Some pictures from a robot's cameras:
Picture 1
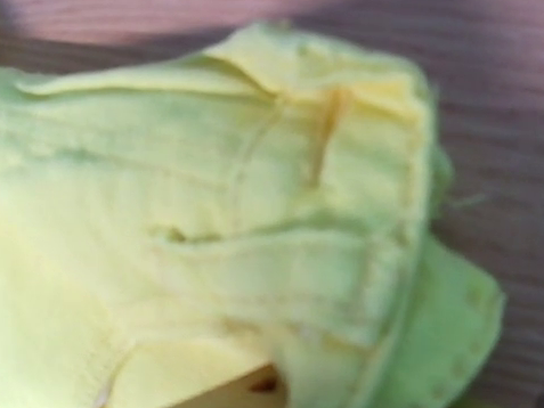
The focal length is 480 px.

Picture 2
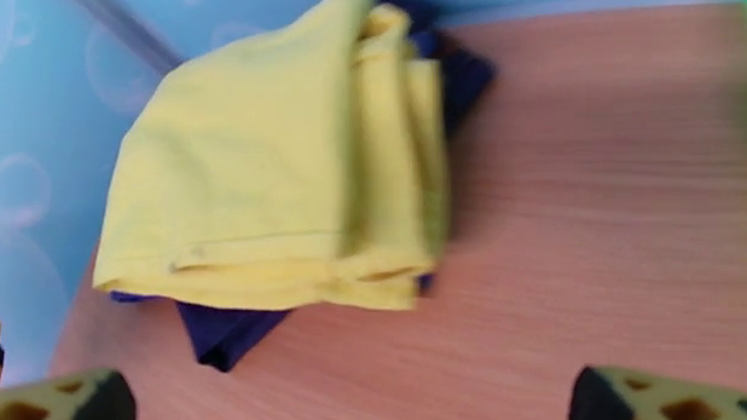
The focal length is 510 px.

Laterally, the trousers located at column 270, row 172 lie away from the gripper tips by 0.057 m left.
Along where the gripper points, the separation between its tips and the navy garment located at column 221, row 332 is 0.209 m.
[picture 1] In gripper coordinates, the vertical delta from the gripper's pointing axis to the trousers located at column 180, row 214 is 0.025 m up.
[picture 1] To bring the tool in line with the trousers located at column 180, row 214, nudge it left.
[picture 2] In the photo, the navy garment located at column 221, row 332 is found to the left of the gripper.
